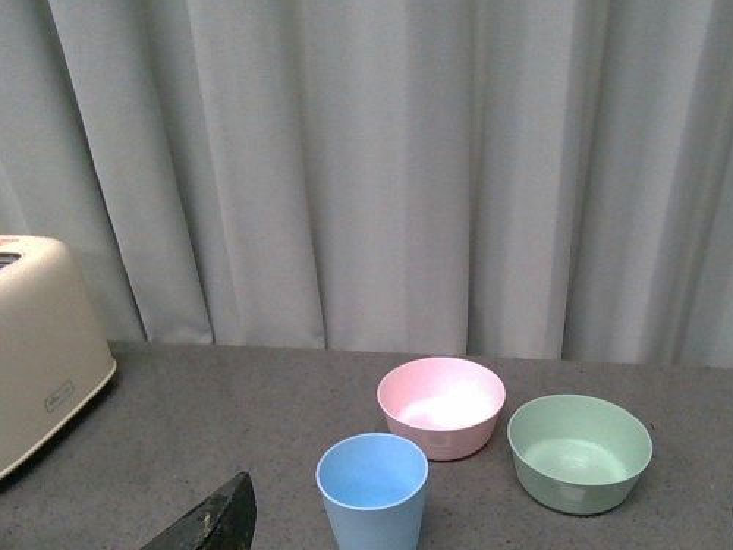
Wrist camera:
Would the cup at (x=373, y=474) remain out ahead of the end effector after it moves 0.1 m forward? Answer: Yes
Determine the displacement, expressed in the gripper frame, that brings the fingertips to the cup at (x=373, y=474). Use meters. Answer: Left 0.056 m / down 0.233 m / forward 0.268 m
